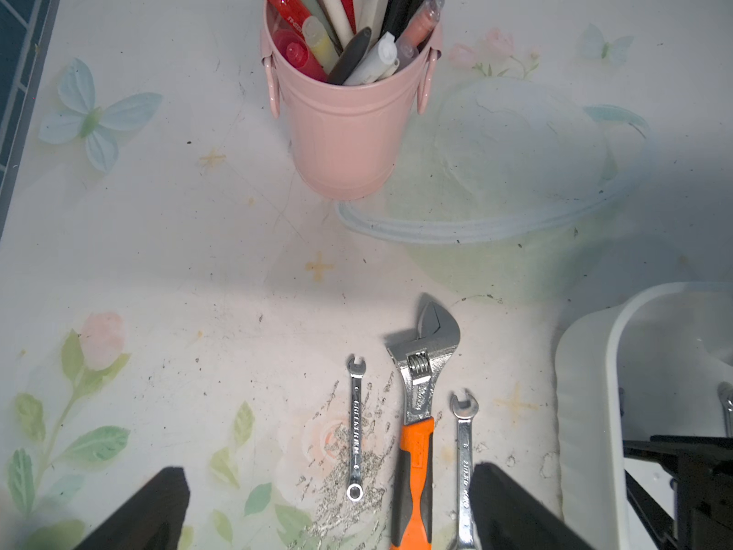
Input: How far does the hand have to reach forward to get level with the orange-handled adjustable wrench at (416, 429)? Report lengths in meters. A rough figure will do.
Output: 0.10 meters along the approach axis.
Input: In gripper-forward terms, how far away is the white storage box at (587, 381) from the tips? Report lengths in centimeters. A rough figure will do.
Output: 9 centimeters from the fingertips.
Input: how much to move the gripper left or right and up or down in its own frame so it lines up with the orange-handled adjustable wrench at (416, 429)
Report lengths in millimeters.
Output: The gripper should go 66 millimeters right and 99 millimeters down.
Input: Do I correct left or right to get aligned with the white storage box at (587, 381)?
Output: Easy: right.
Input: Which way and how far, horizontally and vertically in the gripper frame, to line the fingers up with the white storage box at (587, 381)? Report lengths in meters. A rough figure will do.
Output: To line the gripper up with the white storage box at (587, 381) in its own frame, it should move 0.17 meters right and 0.05 meters down.
